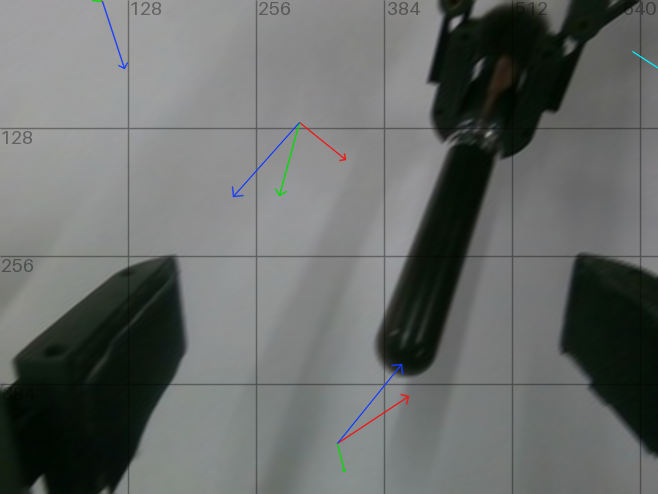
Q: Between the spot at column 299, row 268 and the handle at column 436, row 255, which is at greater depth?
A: The spot at column 299, row 268.
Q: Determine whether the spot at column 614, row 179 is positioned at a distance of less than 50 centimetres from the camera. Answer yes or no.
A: Yes.
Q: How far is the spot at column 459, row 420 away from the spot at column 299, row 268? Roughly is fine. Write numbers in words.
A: Nine centimetres.
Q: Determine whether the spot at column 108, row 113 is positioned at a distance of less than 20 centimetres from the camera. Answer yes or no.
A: No.
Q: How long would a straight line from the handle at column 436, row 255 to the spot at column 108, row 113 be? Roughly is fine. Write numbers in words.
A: Twenty-one centimetres.
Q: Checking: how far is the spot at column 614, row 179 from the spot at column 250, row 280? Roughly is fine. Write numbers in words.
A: Nineteen centimetres.
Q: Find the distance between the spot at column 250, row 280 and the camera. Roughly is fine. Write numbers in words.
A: Twenty centimetres.
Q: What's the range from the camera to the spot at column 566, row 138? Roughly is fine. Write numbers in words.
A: Twenty-four centimetres.
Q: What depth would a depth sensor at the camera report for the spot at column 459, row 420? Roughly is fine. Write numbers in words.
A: Seventeen centimetres.
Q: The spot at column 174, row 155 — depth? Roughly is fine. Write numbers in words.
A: Twenty-three centimetres.
